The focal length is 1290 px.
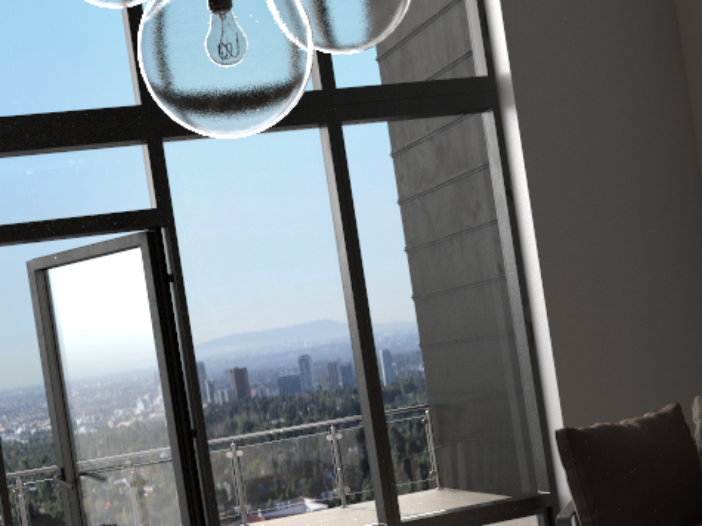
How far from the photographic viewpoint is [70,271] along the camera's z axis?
6.19 metres

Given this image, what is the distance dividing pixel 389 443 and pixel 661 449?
1.43 m

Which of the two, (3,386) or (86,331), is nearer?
(86,331)

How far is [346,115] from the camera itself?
613 centimetres

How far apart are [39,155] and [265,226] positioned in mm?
1071

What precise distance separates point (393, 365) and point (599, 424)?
1407 mm

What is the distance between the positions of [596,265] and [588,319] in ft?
0.88

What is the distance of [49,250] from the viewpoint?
22.5 meters

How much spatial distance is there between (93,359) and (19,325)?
16805mm

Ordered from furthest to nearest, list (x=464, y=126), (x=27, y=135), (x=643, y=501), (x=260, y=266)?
(x=464, y=126) > (x=260, y=266) > (x=27, y=135) > (x=643, y=501)

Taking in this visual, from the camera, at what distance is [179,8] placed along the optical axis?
66.3 inches

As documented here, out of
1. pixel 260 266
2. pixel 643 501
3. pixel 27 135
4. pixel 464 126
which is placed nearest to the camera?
pixel 643 501

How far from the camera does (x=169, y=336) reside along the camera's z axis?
229 inches

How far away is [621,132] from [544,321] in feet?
3.33

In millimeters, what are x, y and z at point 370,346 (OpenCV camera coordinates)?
(89, 393, 6034)

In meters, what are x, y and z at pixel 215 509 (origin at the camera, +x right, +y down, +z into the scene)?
(-0.61, 1.10, 5.71)

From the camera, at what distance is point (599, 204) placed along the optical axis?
633 cm

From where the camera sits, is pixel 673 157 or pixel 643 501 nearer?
pixel 643 501

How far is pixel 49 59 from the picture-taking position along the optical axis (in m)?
5.81

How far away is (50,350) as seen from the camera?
6261 mm

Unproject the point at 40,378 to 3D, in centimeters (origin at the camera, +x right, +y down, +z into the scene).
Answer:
(-540, 202, 2227)

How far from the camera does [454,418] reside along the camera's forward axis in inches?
246
